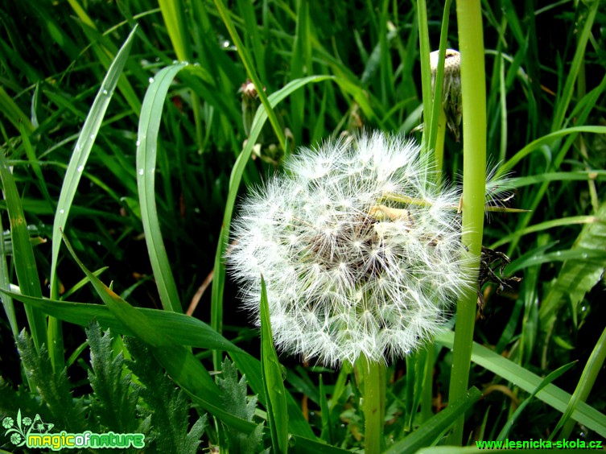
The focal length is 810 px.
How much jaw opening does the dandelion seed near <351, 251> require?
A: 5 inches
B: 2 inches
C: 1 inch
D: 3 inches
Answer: B
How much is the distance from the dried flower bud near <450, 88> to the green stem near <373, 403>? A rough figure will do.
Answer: 3 inches
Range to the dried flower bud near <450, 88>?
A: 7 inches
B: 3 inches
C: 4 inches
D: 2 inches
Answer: A
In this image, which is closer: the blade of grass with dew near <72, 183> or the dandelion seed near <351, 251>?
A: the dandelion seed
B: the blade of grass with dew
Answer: A
